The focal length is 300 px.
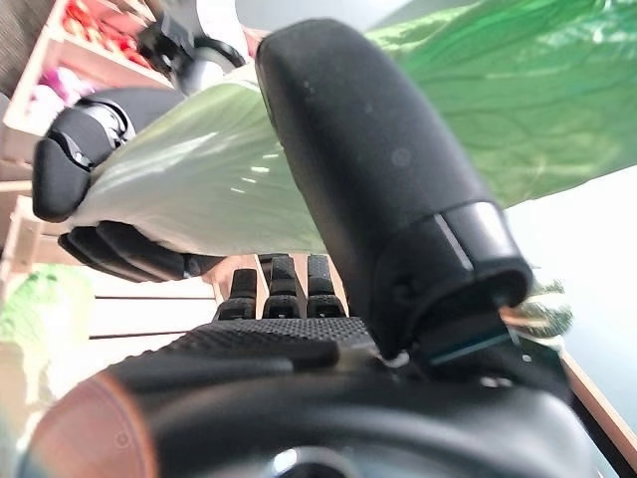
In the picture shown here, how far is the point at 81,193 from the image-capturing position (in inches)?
6.07

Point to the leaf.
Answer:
[448,111]

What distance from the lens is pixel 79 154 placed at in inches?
6.12

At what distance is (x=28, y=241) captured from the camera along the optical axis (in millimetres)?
411

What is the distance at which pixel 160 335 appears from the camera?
0.532 m

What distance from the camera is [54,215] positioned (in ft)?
0.482

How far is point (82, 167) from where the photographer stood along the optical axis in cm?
15.6

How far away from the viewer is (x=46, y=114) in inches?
24.36
